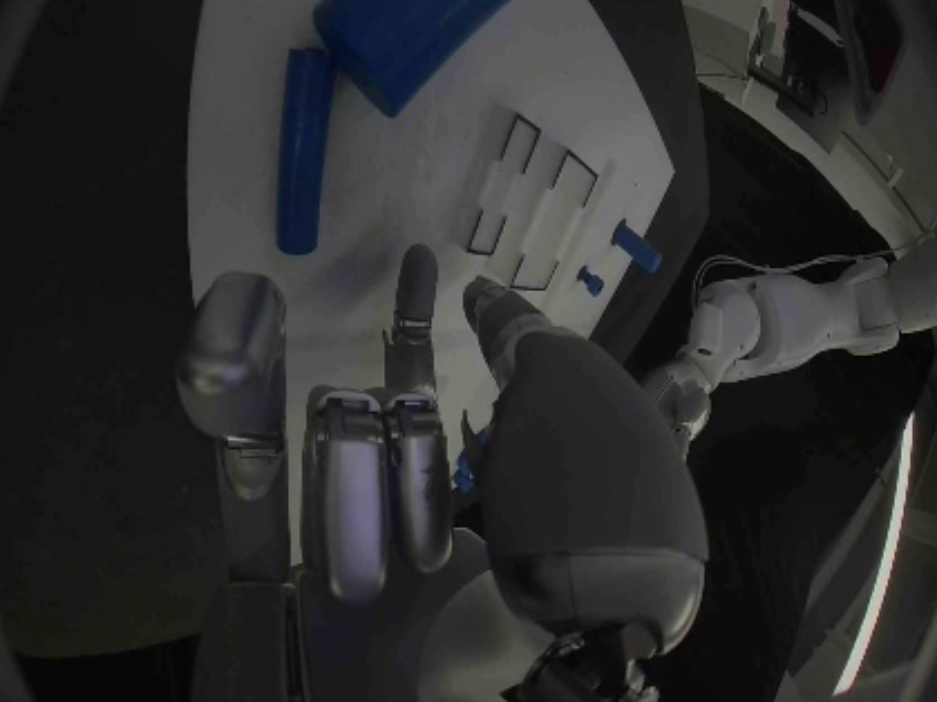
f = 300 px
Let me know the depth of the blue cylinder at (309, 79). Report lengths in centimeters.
6.2 cm.
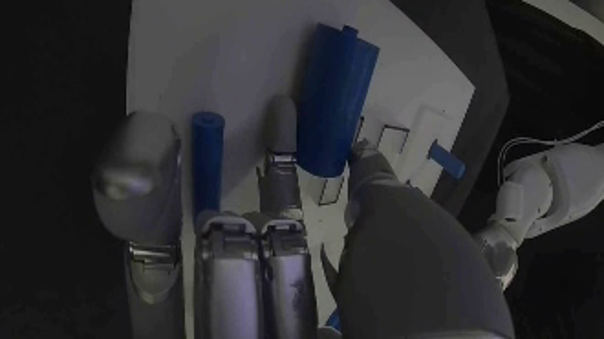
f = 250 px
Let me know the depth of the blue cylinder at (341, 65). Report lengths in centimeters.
10.9 cm.
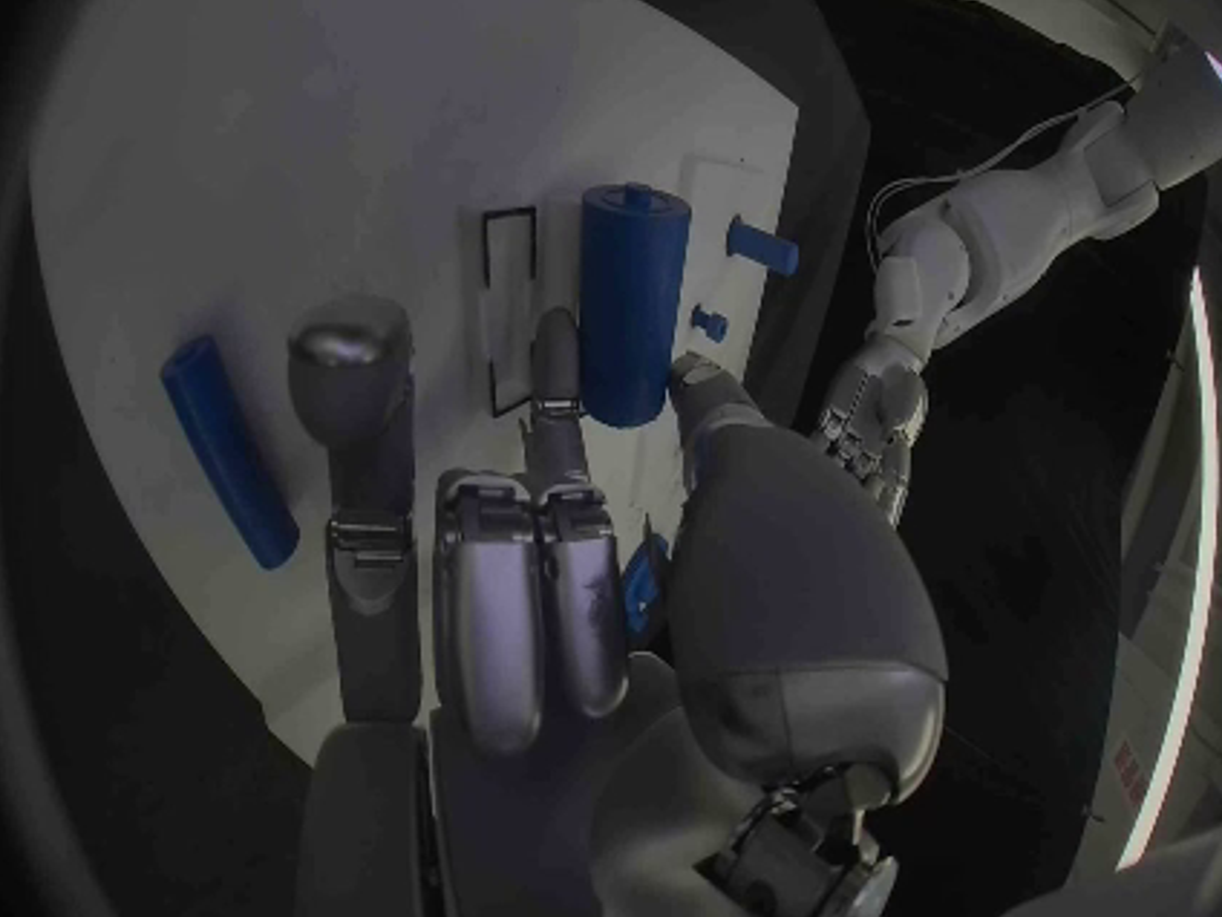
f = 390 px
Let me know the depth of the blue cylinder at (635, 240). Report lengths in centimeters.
10.9 cm.
